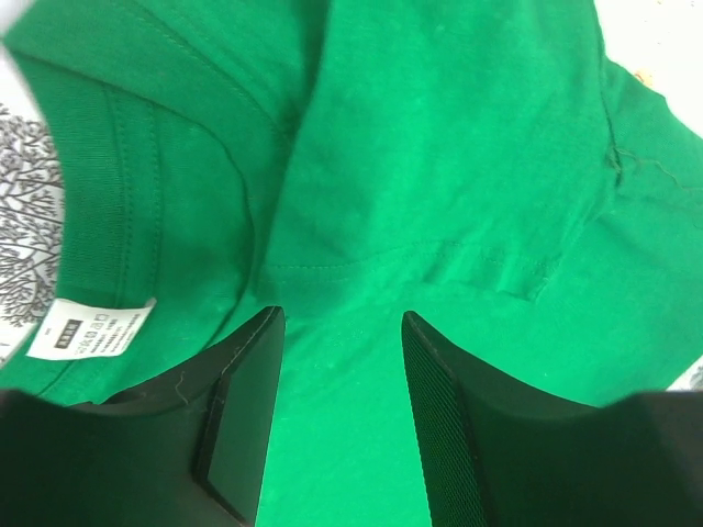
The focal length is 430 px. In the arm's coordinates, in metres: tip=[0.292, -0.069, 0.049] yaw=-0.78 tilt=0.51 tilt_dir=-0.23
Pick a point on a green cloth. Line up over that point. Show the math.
Green cloth: pixel (461, 165)
Where the gripper would land: (314, 282)
Gap right in the picture ≈ 0.062 m
Gap up in the picture ≈ 0.038 m
Picture right, in the arm's axes = (cos(yaw), sin(yaw)) = (cos(-0.78), sin(-0.78)) = (0.711, -0.703)
Picture up, in the arm's axes = (-sin(yaw), cos(yaw)) = (0.703, 0.711)
Move = gap right × picture right + gap up × picture up = 0.062 × (0.711, -0.703) + 0.038 × (0.703, 0.711) = (0.071, -0.017) m
Target = tip + move = (0.292, -0.069) + (0.071, -0.017) = (0.363, -0.086) m
Distance to move = √(0.071² + (-0.017)²) = 0.073 m
Lined up already (within 0.02 m)? 0.073 ≥ 0.02, so no
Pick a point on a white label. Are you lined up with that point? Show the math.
White label: pixel (90, 327)
Where the gripper would land: (314, 282)
Gap right in the picture ≈ -0.076 m
Gap up in the picture ≈ 0.007 m (measured parallel to the ground, though from here the point appears below the landing spot)
Picture right, in the arm's axes = (cos(yaw), sin(yaw)) = (cos(-0.78), sin(-0.78)) = (0.711, -0.703)
Picture up, in the arm's axes = (-sin(yaw), cos(yaw)) = (0.703, 0.711)
Move = gap right × picture right + gap up × picture up = -0.076 × (0.711, -0.703) + 0.007 × (0.703, 0.711) = (-0.049, 0.058) m
Target = tip + move = (0.292, -0.069) + (-0.049, 0.058) = (0.243, -0.011) m
Distance to move = √((-0.049)² + 0.058²) = 0.076 m
Lined up (within 0.02 m)? 0.076 ≥ 0.02, so no
